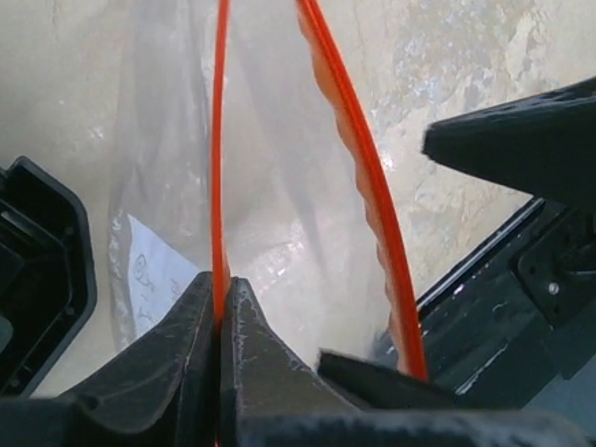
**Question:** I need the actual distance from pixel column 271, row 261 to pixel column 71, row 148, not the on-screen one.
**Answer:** Around 153 millimetres.

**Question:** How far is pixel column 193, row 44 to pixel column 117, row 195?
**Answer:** Around 112 millimetres.

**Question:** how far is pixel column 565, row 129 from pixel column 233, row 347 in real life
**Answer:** Around 88 millimetres.

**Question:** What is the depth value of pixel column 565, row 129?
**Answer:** Around 133 millimetres.

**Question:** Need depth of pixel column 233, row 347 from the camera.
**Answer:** Around 97 millimetres.

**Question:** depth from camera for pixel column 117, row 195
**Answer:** Around 374 millimetres.

